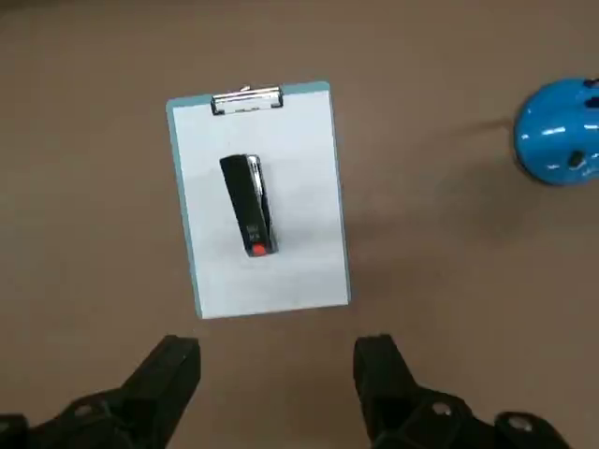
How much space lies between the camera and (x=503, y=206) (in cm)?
49.9

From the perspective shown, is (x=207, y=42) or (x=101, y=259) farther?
(x=101, y=259)

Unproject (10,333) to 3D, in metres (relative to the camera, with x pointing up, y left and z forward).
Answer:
(-0.155, 0.429, 0.528)

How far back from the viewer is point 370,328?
20.51 inches

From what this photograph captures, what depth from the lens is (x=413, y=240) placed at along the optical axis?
1.655ft

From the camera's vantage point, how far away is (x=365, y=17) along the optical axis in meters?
0.47

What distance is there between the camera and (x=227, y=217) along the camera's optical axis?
1.643 ft

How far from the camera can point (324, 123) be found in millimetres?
482

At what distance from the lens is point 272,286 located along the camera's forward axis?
0.51 meters

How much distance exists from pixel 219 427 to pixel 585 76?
0.71m

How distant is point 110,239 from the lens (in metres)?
0.51

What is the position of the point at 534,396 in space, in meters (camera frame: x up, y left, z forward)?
(-0.250, -0.346, 0.534)

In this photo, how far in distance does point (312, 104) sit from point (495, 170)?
10.47 inches

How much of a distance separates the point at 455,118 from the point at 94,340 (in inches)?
23.72

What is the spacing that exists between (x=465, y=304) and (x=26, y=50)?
694 millimetres

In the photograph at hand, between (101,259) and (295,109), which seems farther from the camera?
(101,259)

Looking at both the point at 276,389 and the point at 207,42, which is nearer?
the point at 207,42

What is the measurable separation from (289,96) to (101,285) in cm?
37.7

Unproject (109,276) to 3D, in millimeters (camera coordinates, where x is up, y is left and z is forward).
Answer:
(-69, 276, 516)

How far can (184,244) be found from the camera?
0.51 meters

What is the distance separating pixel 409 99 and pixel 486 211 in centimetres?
18.7
